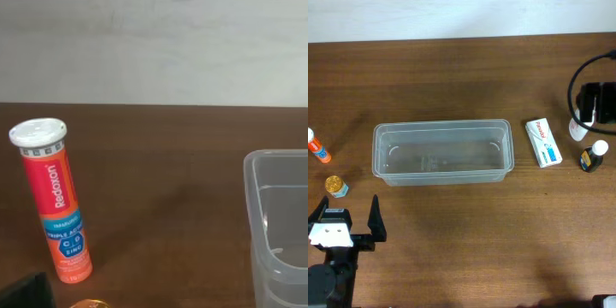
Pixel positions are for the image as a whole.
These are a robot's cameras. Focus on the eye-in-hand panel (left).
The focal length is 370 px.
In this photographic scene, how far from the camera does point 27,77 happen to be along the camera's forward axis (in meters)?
0.652

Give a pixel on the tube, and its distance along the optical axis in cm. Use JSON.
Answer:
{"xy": [58, 210], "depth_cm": 28.4}

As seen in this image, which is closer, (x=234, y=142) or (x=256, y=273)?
(x=256, y=273)

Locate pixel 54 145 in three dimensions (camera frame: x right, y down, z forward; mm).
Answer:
(-62, -5, 258)

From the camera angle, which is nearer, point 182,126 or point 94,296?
point 94,296

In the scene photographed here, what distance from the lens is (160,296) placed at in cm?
29.8

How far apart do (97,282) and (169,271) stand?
0.060 m

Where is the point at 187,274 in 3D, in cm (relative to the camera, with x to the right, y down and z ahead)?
(3.0, 10.4, 31.4)

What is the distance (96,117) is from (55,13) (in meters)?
0.165

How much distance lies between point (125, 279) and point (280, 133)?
0.322 m

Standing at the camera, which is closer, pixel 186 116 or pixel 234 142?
pixel 234 142

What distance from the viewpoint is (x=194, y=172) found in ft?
1.476

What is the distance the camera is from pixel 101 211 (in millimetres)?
401

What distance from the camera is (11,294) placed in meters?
0.087

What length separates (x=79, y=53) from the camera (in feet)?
2.030

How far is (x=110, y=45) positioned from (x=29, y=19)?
0.394ft

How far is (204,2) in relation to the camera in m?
0.548

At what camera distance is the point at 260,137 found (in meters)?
0.516
